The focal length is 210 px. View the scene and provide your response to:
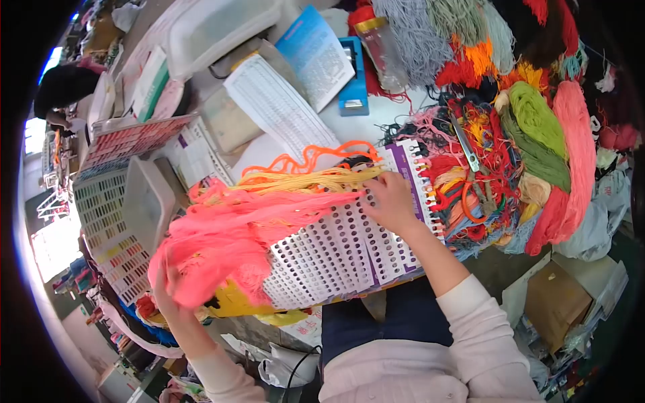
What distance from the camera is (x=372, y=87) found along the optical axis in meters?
0.37

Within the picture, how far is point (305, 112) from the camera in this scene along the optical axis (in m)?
0.38

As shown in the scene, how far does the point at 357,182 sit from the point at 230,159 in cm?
29.6

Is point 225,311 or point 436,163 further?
point 225,311

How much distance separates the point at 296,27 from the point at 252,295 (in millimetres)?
691

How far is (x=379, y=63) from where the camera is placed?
0.33 meters

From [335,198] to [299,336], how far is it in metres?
1.50

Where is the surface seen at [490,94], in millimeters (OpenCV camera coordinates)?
(324, -212, 296)

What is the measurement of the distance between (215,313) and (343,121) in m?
0.83

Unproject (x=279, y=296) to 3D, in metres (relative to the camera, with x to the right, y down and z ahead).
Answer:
(-0.150, 0.272, 0.507)

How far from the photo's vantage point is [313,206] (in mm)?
404

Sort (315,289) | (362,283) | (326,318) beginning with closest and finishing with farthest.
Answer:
(362,283)
(315,289)
(326,318)

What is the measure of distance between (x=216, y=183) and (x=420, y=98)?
504mm

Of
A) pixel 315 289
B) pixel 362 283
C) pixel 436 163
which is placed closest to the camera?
pixel 436 163

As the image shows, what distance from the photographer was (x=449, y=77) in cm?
30.5

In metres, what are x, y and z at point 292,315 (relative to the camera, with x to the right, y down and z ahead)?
(-0.240, 0.691, 1.041)

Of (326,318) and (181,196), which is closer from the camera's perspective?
(181,196)

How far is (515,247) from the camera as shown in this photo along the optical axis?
1.205ft

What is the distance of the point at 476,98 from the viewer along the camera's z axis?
0.33 m

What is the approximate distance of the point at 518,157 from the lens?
0.28 meters

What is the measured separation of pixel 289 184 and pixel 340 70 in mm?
252

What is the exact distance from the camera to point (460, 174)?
352 mm
